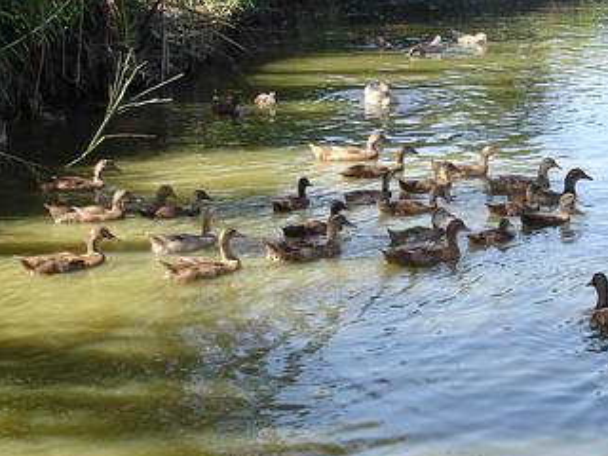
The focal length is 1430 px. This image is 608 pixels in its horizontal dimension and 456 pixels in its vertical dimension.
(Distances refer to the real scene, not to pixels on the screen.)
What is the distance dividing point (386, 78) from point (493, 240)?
8.24m

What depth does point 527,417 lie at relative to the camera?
7.64 metres

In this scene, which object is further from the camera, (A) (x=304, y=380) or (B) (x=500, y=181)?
(B) (x=500, y=181)

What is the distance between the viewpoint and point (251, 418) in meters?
7.75

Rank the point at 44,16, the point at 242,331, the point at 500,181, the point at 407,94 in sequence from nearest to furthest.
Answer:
the point at 242,331 < the point at 500,181 < the point at 44,16 < the point at 407,94

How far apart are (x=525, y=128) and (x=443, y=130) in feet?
2.90

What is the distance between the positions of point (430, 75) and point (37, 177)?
7245 mm

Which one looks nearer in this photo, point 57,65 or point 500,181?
point 500,181

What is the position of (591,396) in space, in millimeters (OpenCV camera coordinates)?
(1604, 940, 7879)

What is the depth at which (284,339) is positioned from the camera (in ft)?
29.5

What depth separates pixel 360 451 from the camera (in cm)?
729

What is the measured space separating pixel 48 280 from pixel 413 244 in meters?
2.62

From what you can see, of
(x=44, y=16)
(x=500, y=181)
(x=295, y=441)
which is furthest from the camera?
(x=44, y=16)

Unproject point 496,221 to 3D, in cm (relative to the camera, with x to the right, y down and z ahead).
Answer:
(155, -5, 1140)

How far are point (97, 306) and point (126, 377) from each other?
1388 mm

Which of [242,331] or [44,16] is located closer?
[242,331]

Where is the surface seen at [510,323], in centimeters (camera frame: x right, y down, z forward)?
(132, 62, 912)

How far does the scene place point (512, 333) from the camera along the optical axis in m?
8.94

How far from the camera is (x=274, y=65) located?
66.3 feet

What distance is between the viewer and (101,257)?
10482 millimetres

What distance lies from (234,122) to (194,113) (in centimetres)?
91

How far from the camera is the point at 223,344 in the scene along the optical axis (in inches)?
351

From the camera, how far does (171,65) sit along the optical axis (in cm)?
1773
